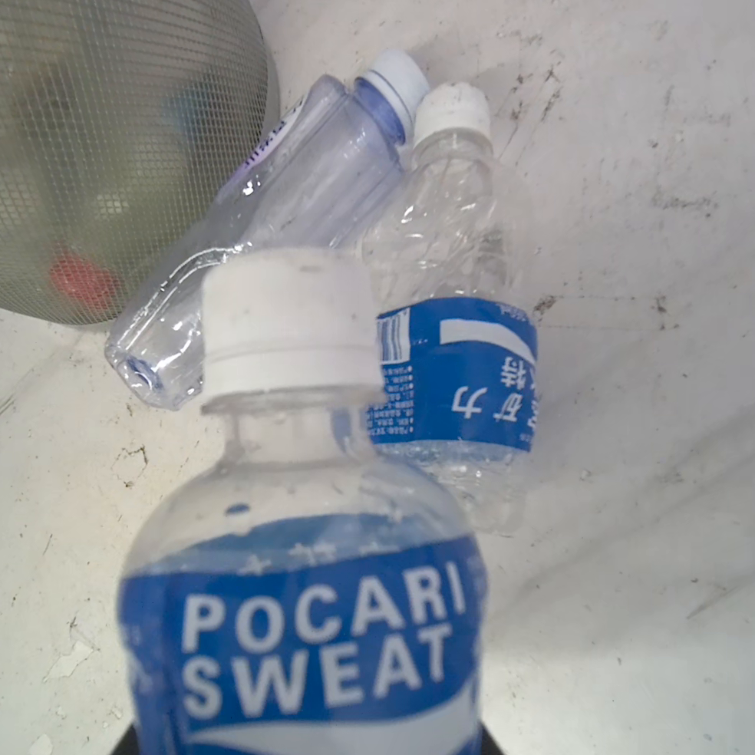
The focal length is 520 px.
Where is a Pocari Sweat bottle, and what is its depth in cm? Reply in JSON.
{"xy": [302, 588], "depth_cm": 6.0}
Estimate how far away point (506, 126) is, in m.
0.24
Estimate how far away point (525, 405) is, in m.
0.18
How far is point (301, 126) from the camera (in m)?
0.22
